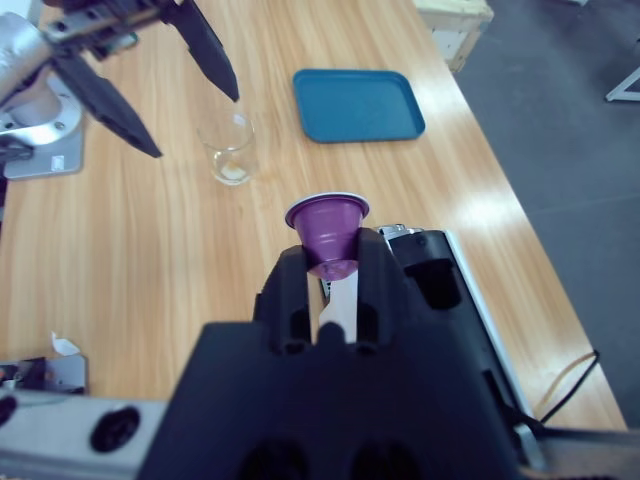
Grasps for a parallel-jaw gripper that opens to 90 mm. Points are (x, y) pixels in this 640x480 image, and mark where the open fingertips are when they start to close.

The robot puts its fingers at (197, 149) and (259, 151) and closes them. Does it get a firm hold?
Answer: Yes

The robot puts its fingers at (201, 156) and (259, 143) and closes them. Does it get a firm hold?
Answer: Yes

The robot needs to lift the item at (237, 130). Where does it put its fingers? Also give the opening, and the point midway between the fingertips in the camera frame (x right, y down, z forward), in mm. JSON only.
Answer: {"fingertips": [[199, 155], [257, 139]], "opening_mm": 90, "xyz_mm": [-150, -162, 451]}

